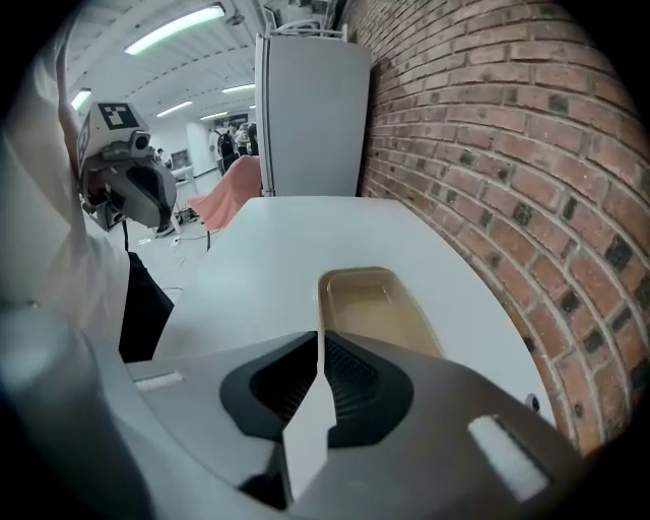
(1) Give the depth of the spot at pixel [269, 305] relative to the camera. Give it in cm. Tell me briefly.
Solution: Roughly 20.5 centimetres from the viewpoint.
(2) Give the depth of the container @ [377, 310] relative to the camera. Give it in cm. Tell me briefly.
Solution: Roughly 20.1 centimetres from the viewpoint.
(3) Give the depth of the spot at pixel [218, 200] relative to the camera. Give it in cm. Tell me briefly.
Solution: Roughly 93.3 centimetres from the viewpoint.
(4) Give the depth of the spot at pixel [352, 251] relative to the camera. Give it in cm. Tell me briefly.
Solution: Roughly 31.0 centimetres from the viewpoint.
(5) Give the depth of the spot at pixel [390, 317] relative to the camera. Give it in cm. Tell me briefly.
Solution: Roughly 19.1 centimetres from the viewpoint.
